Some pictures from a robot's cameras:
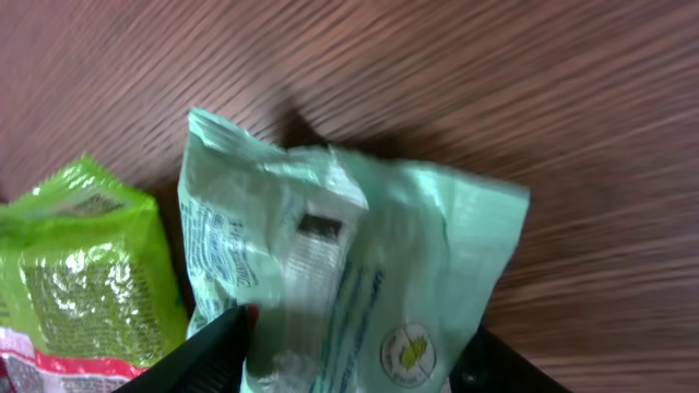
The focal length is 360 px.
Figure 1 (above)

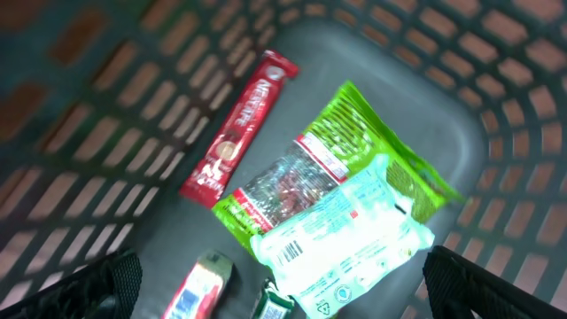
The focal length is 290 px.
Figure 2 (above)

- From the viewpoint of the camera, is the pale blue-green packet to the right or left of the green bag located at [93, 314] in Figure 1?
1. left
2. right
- 2
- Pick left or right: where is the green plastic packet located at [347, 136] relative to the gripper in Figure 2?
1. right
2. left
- 1
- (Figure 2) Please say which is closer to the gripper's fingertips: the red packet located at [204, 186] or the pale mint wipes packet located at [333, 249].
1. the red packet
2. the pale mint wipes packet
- 2
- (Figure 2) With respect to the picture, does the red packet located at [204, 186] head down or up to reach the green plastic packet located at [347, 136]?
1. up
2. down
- 1
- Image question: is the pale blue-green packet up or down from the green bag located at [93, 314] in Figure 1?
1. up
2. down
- 1
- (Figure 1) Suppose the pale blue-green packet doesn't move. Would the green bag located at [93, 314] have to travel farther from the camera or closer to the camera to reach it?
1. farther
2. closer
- 2
